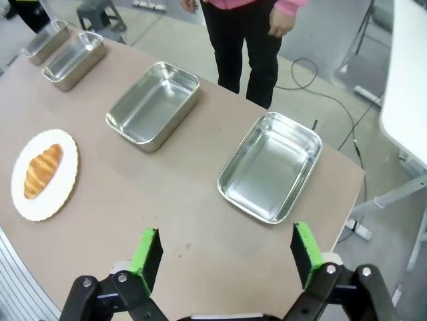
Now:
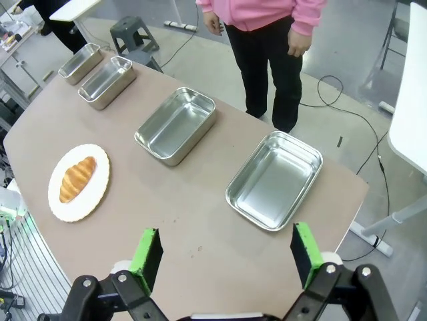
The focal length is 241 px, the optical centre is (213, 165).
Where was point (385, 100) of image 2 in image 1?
[361, 85]
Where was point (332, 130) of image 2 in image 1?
[307, 113]
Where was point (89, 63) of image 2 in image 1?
[55, 41]
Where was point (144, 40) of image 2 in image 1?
[111, 21]
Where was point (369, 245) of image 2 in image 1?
[348, 229]
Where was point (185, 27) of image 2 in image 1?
[155, 7]
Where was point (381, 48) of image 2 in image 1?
[357, 34]
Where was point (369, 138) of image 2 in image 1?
[344, 122]
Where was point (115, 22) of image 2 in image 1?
[81, 2]
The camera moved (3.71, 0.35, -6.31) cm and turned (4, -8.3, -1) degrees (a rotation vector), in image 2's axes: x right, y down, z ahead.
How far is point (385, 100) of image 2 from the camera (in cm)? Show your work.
Match in image 1: (361, 85)
Lens distortion: too large to triangulate
Depth ≈ 145.4 cm
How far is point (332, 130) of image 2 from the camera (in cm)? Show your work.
Match in image 1: (307, 113)
Lens distortion: too large to triangulate
Depth ≈ 144.1 cm
